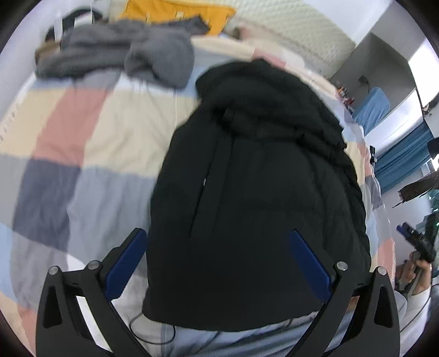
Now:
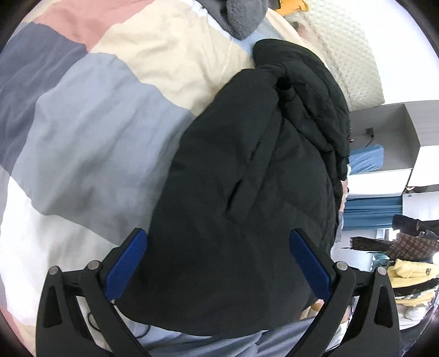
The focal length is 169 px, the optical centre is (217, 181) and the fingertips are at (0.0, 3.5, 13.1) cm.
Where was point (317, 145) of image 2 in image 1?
[287, 139]
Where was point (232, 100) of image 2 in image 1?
[173, 156]
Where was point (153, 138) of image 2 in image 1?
[140, 205]
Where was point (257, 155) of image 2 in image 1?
[208, 187]
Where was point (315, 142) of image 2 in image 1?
[281, 137]
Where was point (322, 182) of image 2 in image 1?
[297, 171]
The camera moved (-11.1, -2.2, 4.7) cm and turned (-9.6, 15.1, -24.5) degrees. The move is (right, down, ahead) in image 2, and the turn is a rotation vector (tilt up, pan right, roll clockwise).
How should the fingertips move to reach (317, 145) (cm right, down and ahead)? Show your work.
Same point in image 1: (287, 139)
Lens distortion: too large to triangulate
Depth ≈ 27.8 cm
Right of the camera ≈ 19.1 cm
Down from the camera ≈ -6.7 cm
From the fingertips = (right, down, depth) − fingertips = (19.1, -6.7, 27.8) − (0.0, 3.5, 13.1) = (19.1, -10.2, 14.7) cm
Between the fingers? no
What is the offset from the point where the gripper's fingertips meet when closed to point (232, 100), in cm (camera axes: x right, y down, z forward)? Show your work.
Same point in image 1: (173, 156)
Lens distortion: small
With the camera's turn undone = (173, 156) rotated by (9.6, -15.1, 24.5) degrees = (142, 93)
Disparity in x = 142 − 232 = -90 px
Pixels from centre = 142 − 217 = -75 px
Depth = (focal length × move right − pixels from centre × move ahead) / disparity = (169 × (-11.1) − (-75) × 4.7) / (-90) = (-1875.9 − (-352.5)) / (-90) = -1523.4 / (-90) = 16.9 cm
Right of the camera ≈ 1.7 cm
Down from the camera ≈ -8.8 cm
From the fingertips = (right, down, depth) − fingertips = (1.7, -8.8, 16.9) − (0.0, 3.5, 13.1) = (1.7, -12.3, 3.8) cm
Between the fingers? no
